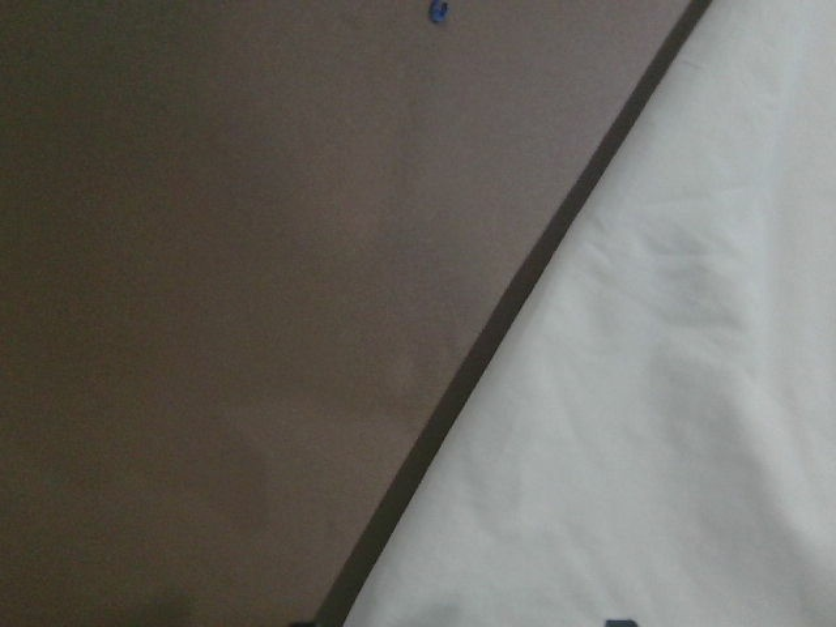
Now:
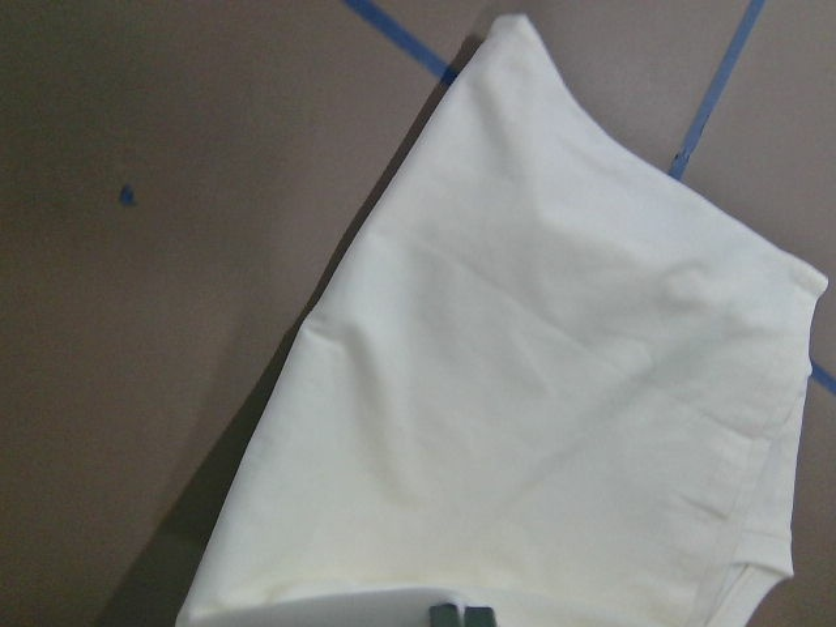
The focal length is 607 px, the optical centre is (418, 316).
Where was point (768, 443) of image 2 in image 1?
out of view
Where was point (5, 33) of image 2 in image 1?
out of view
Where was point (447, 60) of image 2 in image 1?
out of view
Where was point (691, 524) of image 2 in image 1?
out of view
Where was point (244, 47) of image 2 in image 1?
out of view
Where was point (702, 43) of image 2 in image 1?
out of view
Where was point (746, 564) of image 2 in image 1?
out of view
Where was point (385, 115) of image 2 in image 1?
out of view
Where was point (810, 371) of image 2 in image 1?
out of view
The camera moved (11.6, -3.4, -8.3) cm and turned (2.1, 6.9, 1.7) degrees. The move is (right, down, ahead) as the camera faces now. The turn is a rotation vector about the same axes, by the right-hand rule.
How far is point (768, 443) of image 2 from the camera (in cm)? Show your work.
Match in image 1: out of view, so can't triangulate
Depth ~ 39.4 cm
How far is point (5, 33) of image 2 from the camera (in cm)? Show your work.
Match in image 1: out of view, so can't triangulate
Depth ~ 26.6 cm
